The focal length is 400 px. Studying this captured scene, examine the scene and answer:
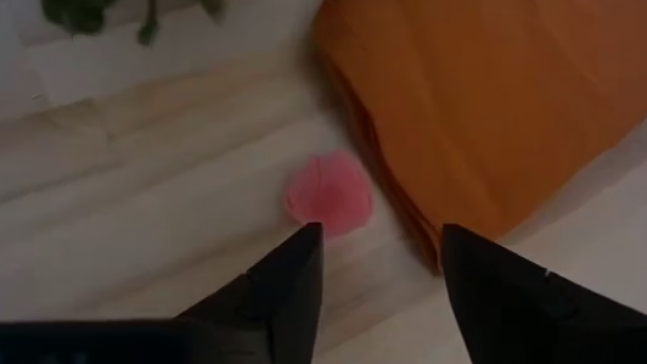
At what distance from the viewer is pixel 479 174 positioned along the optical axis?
0.160 meters

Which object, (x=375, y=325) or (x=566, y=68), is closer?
(x=375, y=325)

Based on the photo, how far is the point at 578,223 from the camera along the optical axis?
180 millimetres

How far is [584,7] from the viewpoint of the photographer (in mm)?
193

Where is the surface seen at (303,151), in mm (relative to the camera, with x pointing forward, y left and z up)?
(155, 8, 12)

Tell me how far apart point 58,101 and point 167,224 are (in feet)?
0.182

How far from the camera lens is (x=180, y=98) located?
5.82 inches

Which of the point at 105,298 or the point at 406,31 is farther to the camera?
the point at 406,31

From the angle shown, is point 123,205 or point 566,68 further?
point 566,68

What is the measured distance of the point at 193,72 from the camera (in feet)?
0.493

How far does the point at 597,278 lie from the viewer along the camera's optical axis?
0.178 metres

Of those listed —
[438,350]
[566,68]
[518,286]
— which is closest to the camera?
[518,286]

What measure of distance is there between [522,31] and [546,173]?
0.069 m

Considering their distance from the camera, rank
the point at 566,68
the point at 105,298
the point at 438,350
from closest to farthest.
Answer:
the point at 105,298 → the point at 438,350 → the point at 566,68

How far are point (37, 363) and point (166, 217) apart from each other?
0.108 m

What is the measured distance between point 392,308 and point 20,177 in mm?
137

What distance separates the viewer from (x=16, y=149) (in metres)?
0.134

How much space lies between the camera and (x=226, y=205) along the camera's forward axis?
146 millimetres

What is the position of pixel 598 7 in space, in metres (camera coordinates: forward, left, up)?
(0.196, -0.145, 0.092)

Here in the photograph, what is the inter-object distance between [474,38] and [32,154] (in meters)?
0.176

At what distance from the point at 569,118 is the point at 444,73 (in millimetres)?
69

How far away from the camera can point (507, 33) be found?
0.177 m

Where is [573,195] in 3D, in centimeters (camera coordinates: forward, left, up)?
(18.1, -12.0, -0.6)
